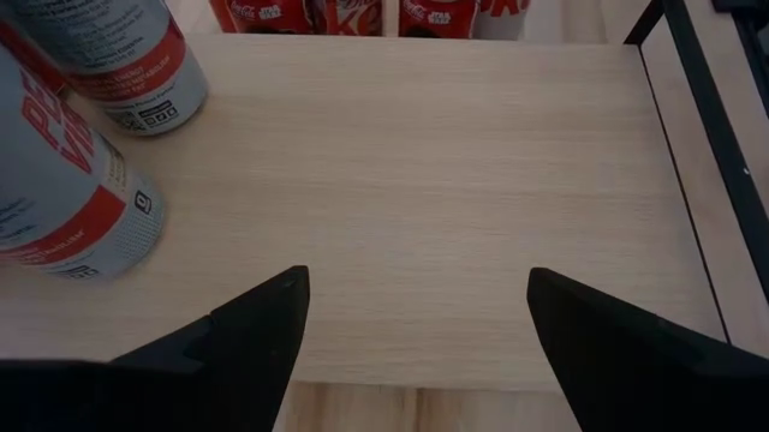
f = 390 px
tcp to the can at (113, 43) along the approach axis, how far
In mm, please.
73 mm forward.
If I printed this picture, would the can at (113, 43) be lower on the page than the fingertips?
No.
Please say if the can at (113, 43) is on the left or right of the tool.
From what I can see, left.
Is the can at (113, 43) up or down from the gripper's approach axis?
Move up.
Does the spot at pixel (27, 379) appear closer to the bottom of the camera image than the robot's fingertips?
Yes.
